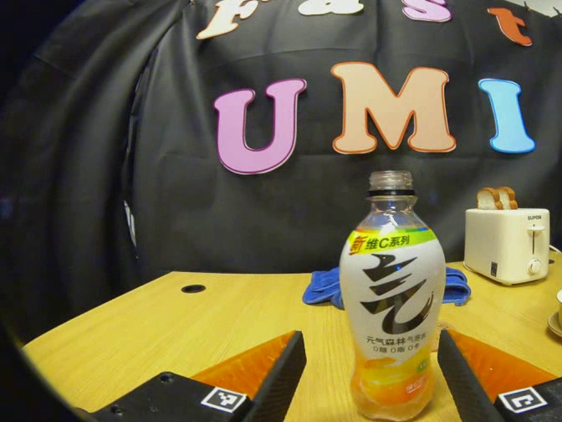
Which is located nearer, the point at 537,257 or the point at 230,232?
the point at 537,257

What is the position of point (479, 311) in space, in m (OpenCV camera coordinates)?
(0.283, 0.177, 0.293)

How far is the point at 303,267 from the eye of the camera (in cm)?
77.8

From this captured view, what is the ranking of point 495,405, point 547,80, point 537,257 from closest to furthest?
point 495,405 < point 537,257 < point 547,80

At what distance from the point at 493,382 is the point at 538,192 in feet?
2.839

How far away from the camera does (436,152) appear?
664 mm

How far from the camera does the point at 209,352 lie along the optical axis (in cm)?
29.8

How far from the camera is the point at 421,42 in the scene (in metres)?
0.668

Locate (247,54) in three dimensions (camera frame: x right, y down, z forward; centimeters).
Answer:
(-17.9, -63.3, 83.7)

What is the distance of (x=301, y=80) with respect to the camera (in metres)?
0.766

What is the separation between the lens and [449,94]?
647mm

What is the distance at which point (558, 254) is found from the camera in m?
0.454

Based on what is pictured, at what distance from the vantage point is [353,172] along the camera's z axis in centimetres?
72.8

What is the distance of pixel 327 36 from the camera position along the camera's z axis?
29.75 inches

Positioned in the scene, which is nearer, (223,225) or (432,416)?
(432,416)

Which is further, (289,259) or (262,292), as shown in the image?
(289,259)

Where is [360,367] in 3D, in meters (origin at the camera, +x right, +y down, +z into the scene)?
(0.042, 0.114, 0.140)

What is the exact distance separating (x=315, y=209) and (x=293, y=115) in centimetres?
33.0

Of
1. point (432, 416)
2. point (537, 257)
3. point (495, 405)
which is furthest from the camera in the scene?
point (537, 257)

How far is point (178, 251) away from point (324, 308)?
612 millimetres

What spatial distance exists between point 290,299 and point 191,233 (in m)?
0.493

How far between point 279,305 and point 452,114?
30.12 inches

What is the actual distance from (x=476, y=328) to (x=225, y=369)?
0.319 metres
